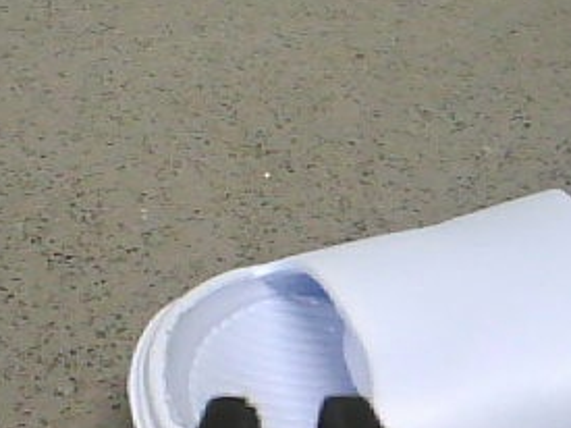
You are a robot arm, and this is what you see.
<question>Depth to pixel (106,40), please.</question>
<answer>45.2 cm</answer>
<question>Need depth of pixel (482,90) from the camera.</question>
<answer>45.4 cm</answer>
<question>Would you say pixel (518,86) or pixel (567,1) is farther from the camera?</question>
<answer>Pixel (567,1)</answer>
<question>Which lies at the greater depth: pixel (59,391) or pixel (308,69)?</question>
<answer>Pixel (308,69)</answer>
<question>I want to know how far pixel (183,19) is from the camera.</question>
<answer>47.6 cm</answer>
